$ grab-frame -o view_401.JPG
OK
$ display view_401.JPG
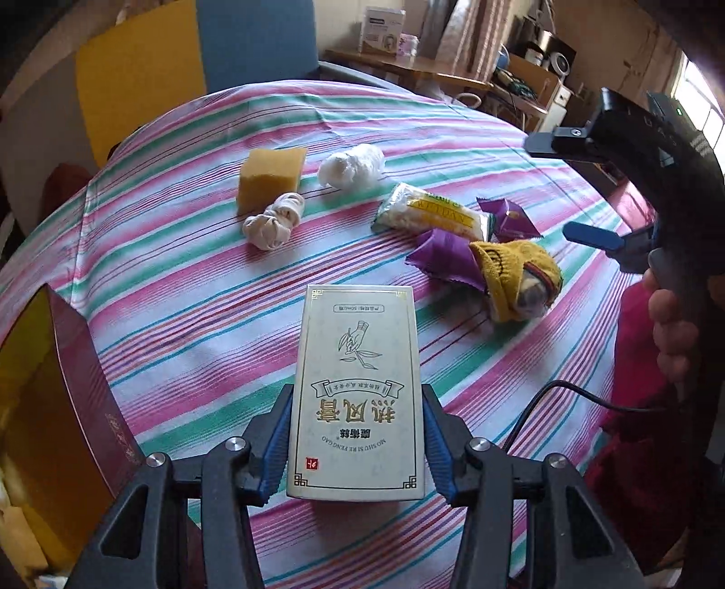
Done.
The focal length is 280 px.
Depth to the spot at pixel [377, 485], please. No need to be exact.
83 mm

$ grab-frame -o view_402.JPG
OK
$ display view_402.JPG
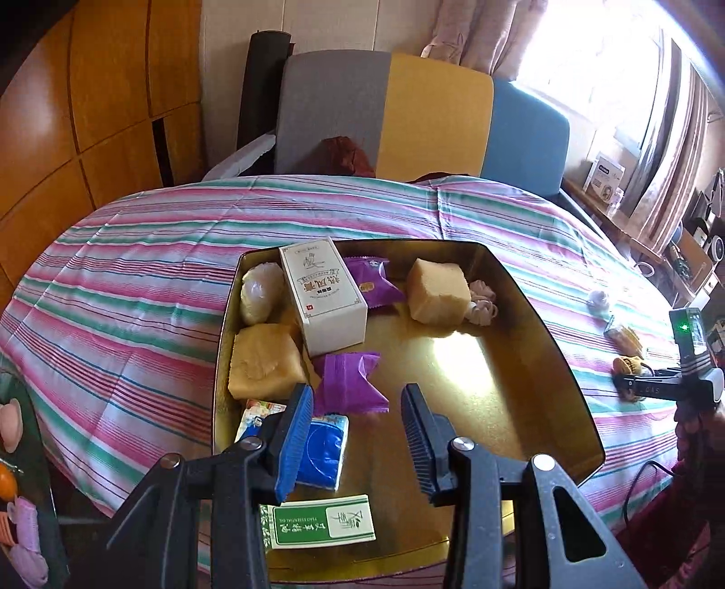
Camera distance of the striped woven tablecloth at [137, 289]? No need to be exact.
284 mm

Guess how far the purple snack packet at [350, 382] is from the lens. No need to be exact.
188 mm

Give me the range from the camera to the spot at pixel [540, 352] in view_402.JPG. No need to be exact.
223 mm

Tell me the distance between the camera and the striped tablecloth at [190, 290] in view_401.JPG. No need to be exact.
179 mm

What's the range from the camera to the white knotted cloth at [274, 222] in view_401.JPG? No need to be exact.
188 mm

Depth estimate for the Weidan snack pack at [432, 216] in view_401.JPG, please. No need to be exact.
216 mm

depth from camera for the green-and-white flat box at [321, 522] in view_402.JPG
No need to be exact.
130 mm

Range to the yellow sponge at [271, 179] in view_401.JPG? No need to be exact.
206 mm

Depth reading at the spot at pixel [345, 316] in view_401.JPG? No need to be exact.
112 mm

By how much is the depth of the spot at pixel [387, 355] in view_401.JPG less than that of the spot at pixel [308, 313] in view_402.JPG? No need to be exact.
100 mm

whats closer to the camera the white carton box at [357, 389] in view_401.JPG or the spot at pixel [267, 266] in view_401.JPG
the white carton box at [357, 389] in view_401.JPG

